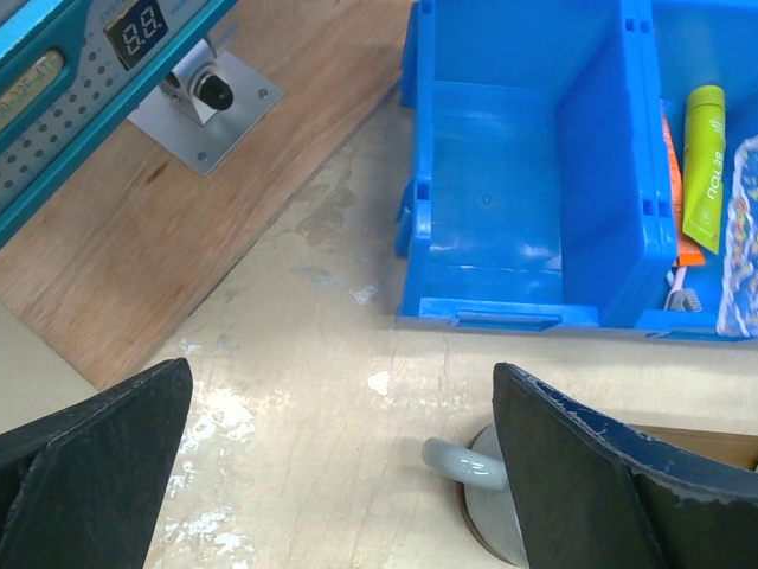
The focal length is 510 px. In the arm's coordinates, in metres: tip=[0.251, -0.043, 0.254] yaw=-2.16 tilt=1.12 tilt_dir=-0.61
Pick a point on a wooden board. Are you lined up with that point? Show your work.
Wooden board: at (106, 272)
Going straight down, the gripper lands at: (338, 408)
Offset right in the picture ≈ -0.179 m
Offset up in the picture ≈ 0.099 m
Picture right, in the arm's axes = (cos(yaw), sin(yaw)) = (cos(-2.16), sin(-2.16)) = (-0.556, -0.831)
Picture up, in the arm's axes = (-sin(yaw), cos(yaw)) = (0.831, -0.556)
Move = offset right × picture right + offset up × picture up = -0.179 × (-0.556, -0.831) + 0.099 × (0.831, -0.556) = (0.182, 0.094) m
New position = tip + move = (0.251, -0.043) + (0.182, 0.094) = (0.433, 0.051) m
Length of the move = √(0.182² + 0.094²) = 0.205 m
Lined up (within 0.02 m)? 0.205 ≥ 0.02, so no
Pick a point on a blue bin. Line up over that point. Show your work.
Blue bin: at (541, 82)
Going straight down, the gripper lands at: (338, 408)
Offset right in the picture ≈ 0.171 m
Offset up in the picture ≈ 0.274 m
Picture right, in the arm's axes = (cos(yaw), sin(yaw)) = (cos(-2.16), sin(-2.16)) = (-0.556, -0.831)
Picture up, in the arm's axes = (-sin(yaw), cos(yaw)) = (0.831, -0.556)
Move = offset right × picture right + offset up × picture up = 0.171 × (-0.556, -0.831) + 0.274 × (0.831, -0.556) = (0.133, -0.294) m
New position = tip + move = (0.251, -0.043) + (0.133, -0.294) = (0.384, -0.337) m
Length of the move = √(0.133² + (-0.294)²) = 0.323 m
Lined up already (within 0.02 m)? 0.323 ≥ 0.02, so no
